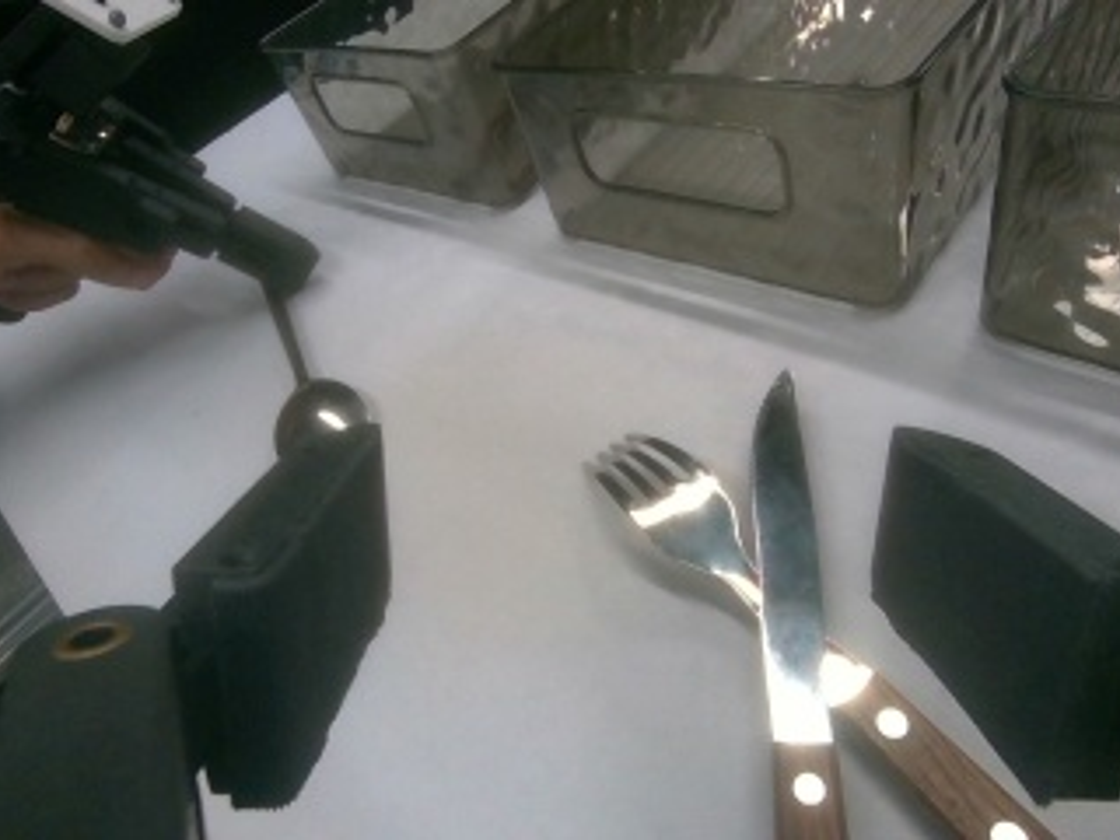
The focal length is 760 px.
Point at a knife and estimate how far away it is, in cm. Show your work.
Pixel: (792, 635)
Edge pixels: (762, 610), (821, 604)
Apparent size = √((821 − 762)² + (610 − 604)²) = 59 px
True size ≈ 1.4 cm
Depth = focal length × true size ÷ apparent size = 760 × 1.4 ÷ 59 = 18.0 cm
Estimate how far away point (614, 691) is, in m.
0.188
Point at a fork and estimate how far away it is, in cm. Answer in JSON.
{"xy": [659, 481], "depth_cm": 20.9}
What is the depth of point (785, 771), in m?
0.154
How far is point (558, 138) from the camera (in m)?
0.280
